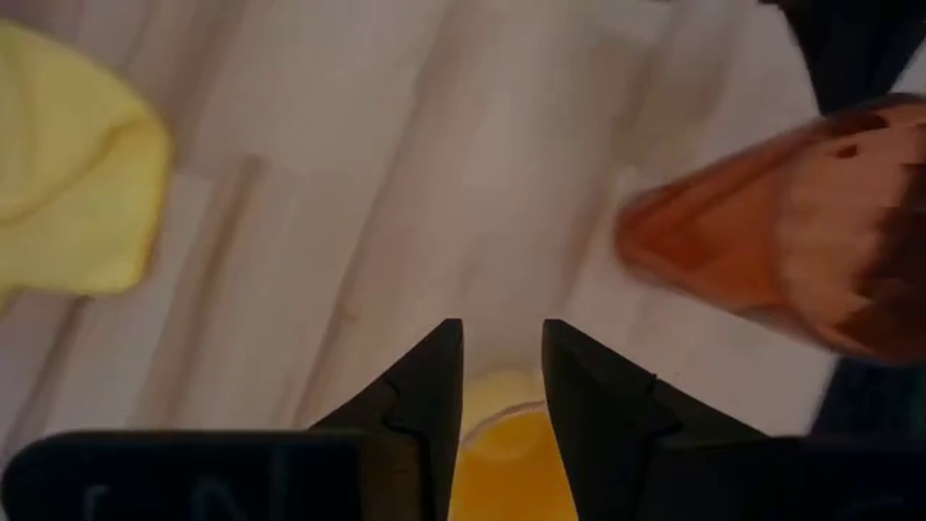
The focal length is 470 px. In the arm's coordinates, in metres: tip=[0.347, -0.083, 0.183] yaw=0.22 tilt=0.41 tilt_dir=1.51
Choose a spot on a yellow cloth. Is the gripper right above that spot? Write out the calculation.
Yellow cloth: at (84, 142)
Spot straight below the gripper: (448, 308)
Offset right in the image ≈ -0.204 m
Offset up in the image ≈ 0.094 m
Image right, in the arm's axes = (cos(yaw), sin(yaw)) = (cos(0.22), sin(0.22)) = (0.976, 0.218)
Image up, in the arm's axes = (-sin(yaw), cos(yaw)) = (-0.218, 0.976)
Move = offset right * image right + offset up * image up = -0.204 * (0.976, 0.218) + 0.094 * (-0.218, 0.976) = (-0.220, 0.047) m
Goal = tip + move = (0.347, -0.083) + (-0.220, 0.047) = (0.127, -0.036) m
Distance to move = sqrt((-0.220)^2 + 0.047^2) = 0.225 m
Lined up (within 0.02 m)? 0.225 >= 0.02, so no
